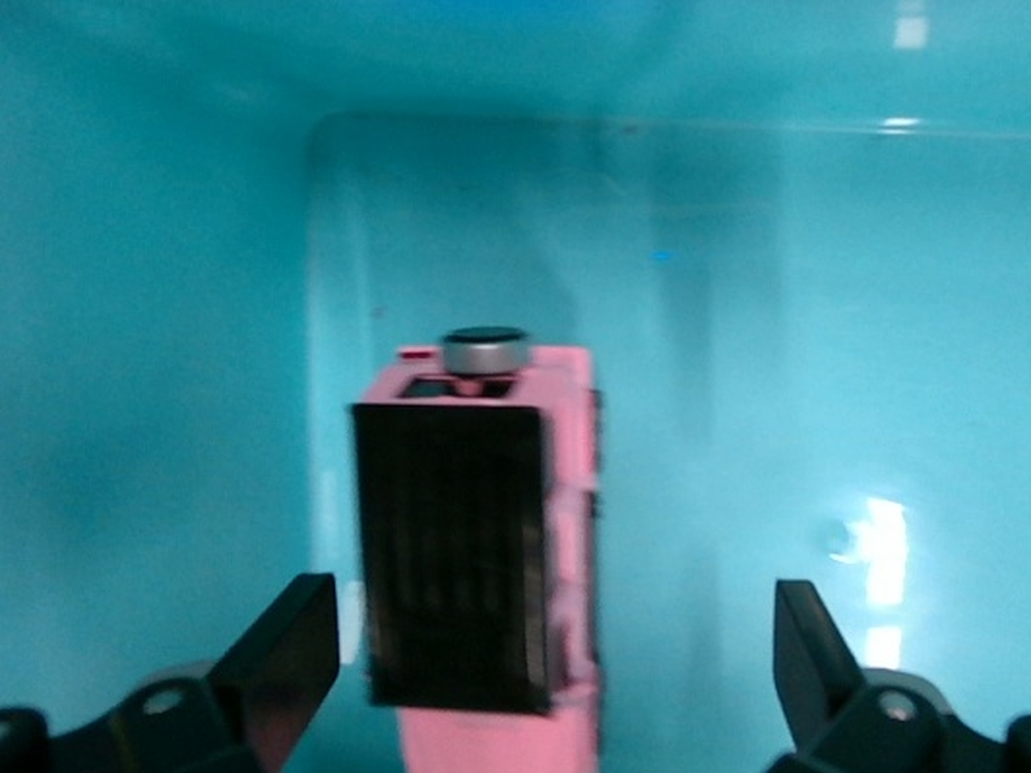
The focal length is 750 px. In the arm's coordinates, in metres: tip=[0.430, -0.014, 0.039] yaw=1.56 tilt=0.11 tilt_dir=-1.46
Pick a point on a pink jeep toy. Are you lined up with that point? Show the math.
Pink jeep toy: at (495, 562)
Going straight down, the gripper lands at: (561, 595)
Gap right in the picture ≈ -0.008 m
Gap up in the picture ≈ 0.018 m
Picture right, in the arm's axes = (cos(yaw), sin(yaw)) = (cos(1.56), sin(1.56)) = (0.011, 1.000)
Picture up, in the arm's axes = (-sin(yaw), cos(yaw)) = (-1.000, 0.011)
Move = gap right × picture right + gap up × picture up = -0.008 × (0.011, 1.000) + 0.018 × (-1.000, 0.011) = (-0.018, -0.008) m
New position = tip + move = (0.430, -0.014) + (-0.018, -0.008) = (0.412, -0.022) m
Distance to move = √((-0.018)² + (-0.008)²) = 0.01970 m
Lined up (within 0.02 m)? 0.01970 < 0.02, so yes
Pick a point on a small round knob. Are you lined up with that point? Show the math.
Small round knob: at (485, 351)
Going straight down, the gripper lands at: (561, 595)
Gap right in the picture ≈ -0.013 m
Gap up in the picture ≈ 0.055 m
Picture right, in the arm's axes = (cos(yaw), sin(yaw)) = (cos(1.56), sin(1.56)) = (0.011, 1.000)
Picture up, in the arm's axes = (-sin(yaw), cos(yaw)) = (-1.000, 0.011)
Move = gap right × picture right + gap up × picture up = -0.013 × (0.011, 1.000) + 0.055 × (-1.000, 0.011) = (-0.055, -0.012) m
New position = tip + move = (0.430, -0.014) + (-0.055, -0.012) = (0.375, -0.026) m
Distance to move = √((-0.055)² + (-0.012)²) = 0.056 m
Lined up (within 0.02 m)? 0.056 ≥ 0.02, so no
